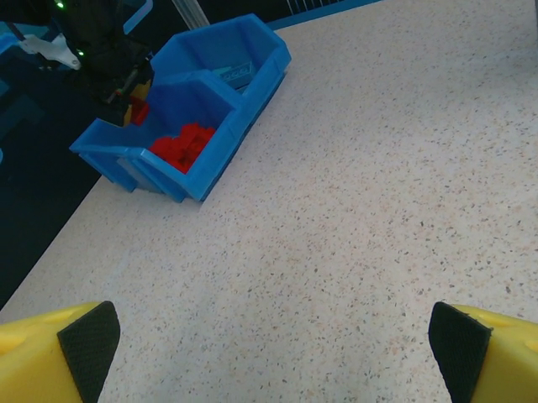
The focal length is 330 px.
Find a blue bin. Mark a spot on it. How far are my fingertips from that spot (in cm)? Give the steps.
Where the fingertips would meet: pixel (273, 321), depth ≈ 9.3 cm
Blue bin: pixel (187, 92), depth ≈ 49.2 cm
Forward = object depth - fingertip depth = 49.2 - 9.3 = 39.9 cm
Right of the fingertips ≈ -12.4 cm
Down from the fingertips ≈ -19.8 cm
Total distance = sqrt(forward^2 + right^2 + down^2) = sqrt(39.9^2 + (-12.4)^2 + (-19.8)^2) = 46.2 cm
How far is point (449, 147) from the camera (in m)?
0.346
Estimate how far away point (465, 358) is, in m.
0.077
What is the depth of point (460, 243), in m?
0.283
